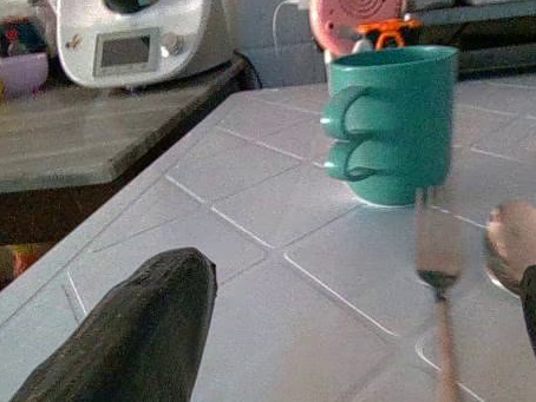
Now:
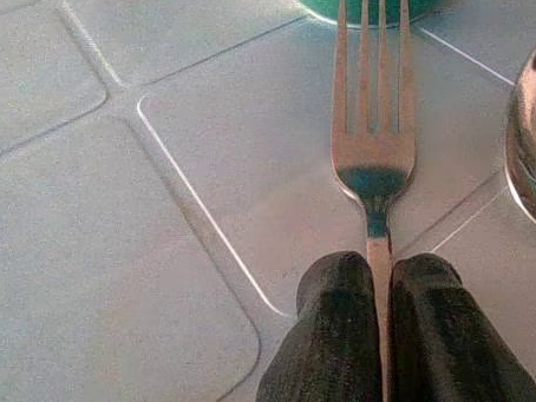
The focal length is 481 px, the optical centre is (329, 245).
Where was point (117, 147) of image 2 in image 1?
[281, 275]
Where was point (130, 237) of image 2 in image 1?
[307, 312]
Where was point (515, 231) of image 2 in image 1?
[500, 293]
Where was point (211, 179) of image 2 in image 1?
[339, 285]
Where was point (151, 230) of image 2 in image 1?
[317, 309]
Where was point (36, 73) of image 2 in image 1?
[217, 245]
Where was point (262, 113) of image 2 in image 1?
[354, 253]
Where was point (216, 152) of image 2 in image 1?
[336, 273]
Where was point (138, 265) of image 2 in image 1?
[316, 323]
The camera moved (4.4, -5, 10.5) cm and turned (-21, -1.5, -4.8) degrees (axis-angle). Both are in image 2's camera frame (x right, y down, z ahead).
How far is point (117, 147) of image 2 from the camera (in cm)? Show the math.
Same point in image 1: (281, 275)
Lens distortion: small
With the camera's turn undone = (281, 275) rotated by (21, 1.5, 4.8) degrees = (297, 90)
Disparity in x = 297 - 117 = 180 px
Pixels from centre = 297 - 329 = -32 px
Depth = (focal length * move right - pixels from centre * move ahead) / disparity = (481 * 4.4 - (-32) * 10.5) / 180 = (2116.4 - (-336)) / 180 = 2452.4 / 180 = 13.6 cm
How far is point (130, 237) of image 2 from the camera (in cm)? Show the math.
Same point in image 1: (307, 312)
Lens distortion: small
With the camera's turn undone = (307, 312) rotated by (21, 1.5, 4.8) degrees = (321, 132)
Disparity in x = 321 - 130 = 191 px
Pixels from centre = 321 - 329 = -8 px
Depth = (focal length * move right - pixels from centre * move ahead) / disparity = (481 * 4.4 - (-8) * 10.5) / 191 = (2116.4 - (-84)) / 191 = 2200.4 / 191 = 11.5 cm
